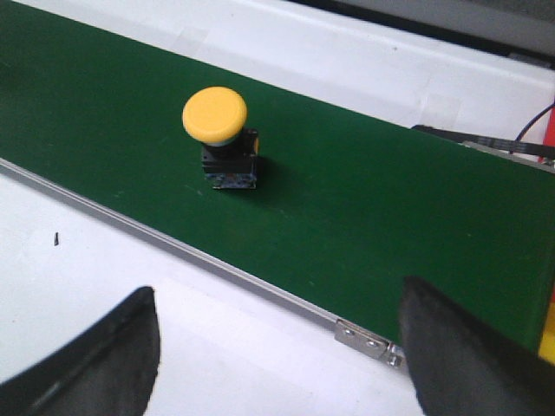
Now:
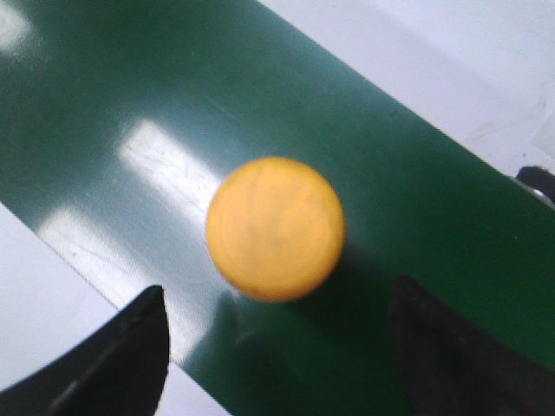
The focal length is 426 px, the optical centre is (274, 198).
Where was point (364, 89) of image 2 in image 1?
[303, 98]
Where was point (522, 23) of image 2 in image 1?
[395, 61]
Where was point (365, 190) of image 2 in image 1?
[317, 147]
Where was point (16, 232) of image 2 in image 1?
[92, 256]
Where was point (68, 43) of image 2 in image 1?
[125, 113]
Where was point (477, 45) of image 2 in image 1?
[371, 78]
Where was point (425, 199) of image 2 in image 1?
[352, 144]
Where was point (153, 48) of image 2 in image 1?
[176, 105]
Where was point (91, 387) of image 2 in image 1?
on the gripper
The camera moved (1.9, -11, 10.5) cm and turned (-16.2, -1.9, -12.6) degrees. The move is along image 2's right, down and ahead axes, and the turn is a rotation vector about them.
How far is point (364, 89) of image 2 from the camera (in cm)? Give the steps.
Same point in image 1: (303, 98)
Lens distortion: small
Without the rotation = (303, 98) rotated by (16.2, 1.9, 12.6) degrees = (359, -30)
Disparity in y = -30 - 89 = -119 px
Pixels from centre = -30 - 198 = -228 px
Depth = (focal length × move down - pixels from centre × move ahead) / disparity = (426 × (-11) - (-228) × 10.5) / (-119) = (-4686 - (-2394)) / (-119) = -2292 / (-119) = 19.3 cm
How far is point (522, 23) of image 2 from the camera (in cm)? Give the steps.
Same point in image 1: (395, 61)
Lens distortion: small
Without the rotation = (395, 61) rotated by (16.2, 1.9, 12.6) degrees = (474, -53)
Disparity in y = -53 - 23 = -76 px
Pixels from centre = -53 - 198 = -251 px
Depth = (focal length × move down - pixels from centre × move ahead) / disparity = (426 × (-11) - (-251) × 10.5) / (-76) = (-4686 - (-2635.5)) / (-76) = -2050.5 / (-76) = 27.0 cm
